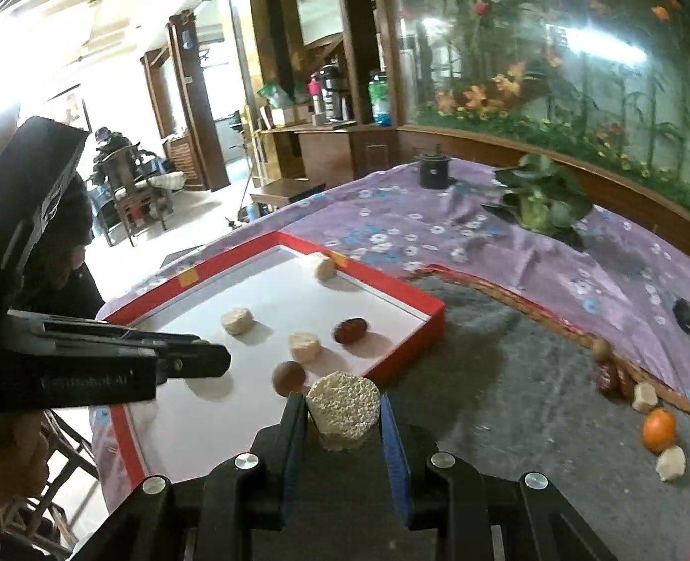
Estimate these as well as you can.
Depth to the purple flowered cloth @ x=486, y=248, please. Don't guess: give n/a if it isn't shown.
About 0.377 m.

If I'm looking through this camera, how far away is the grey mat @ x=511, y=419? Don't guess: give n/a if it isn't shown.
0.183 m.

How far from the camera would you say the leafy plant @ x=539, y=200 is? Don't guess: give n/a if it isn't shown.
About 0.371 m from the camera.

